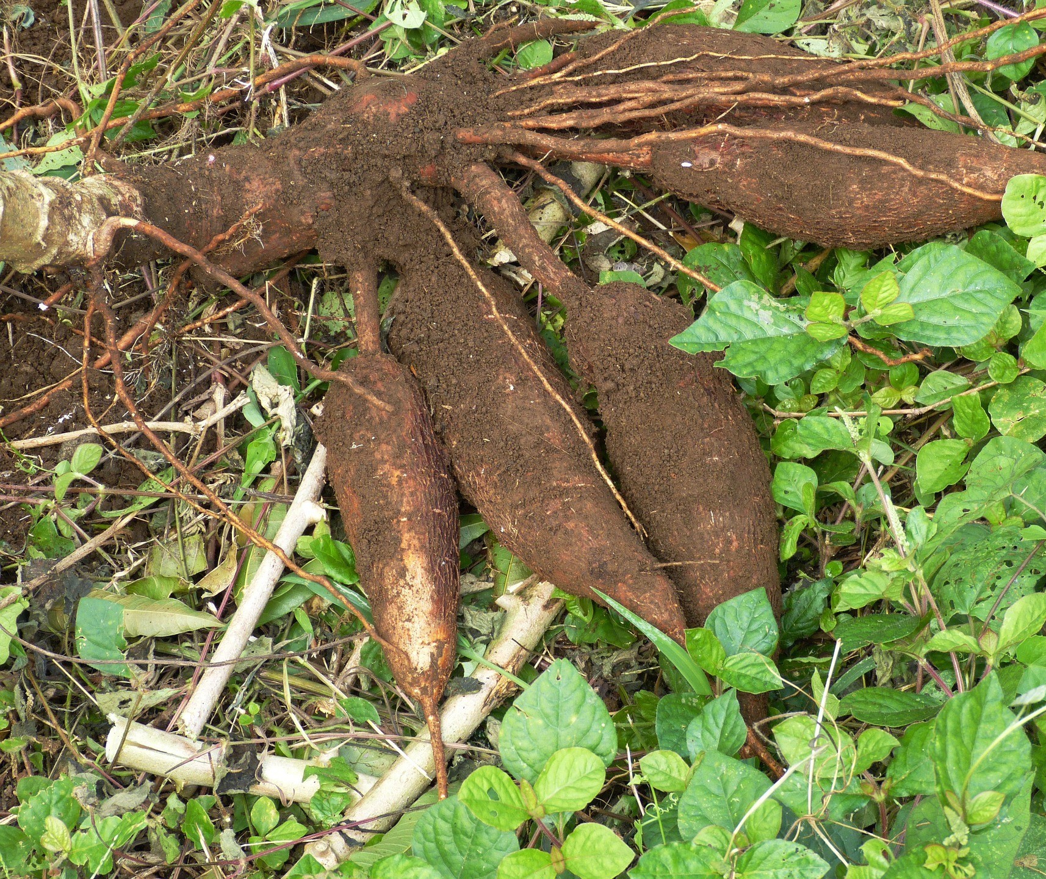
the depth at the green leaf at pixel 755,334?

approx. 0.782 meters

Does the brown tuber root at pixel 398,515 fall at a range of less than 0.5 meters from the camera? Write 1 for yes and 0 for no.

0

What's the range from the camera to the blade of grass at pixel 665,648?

approx. 0.761 meters

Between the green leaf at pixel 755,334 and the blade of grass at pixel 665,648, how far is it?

approx. 0.210 meters

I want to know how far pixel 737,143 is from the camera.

approx. 0.821 meters

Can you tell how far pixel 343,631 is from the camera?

approx. 0.896 meters

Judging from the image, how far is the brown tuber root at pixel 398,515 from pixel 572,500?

approx. 0.123 meters

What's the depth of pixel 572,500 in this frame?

approx. 0.808 meters

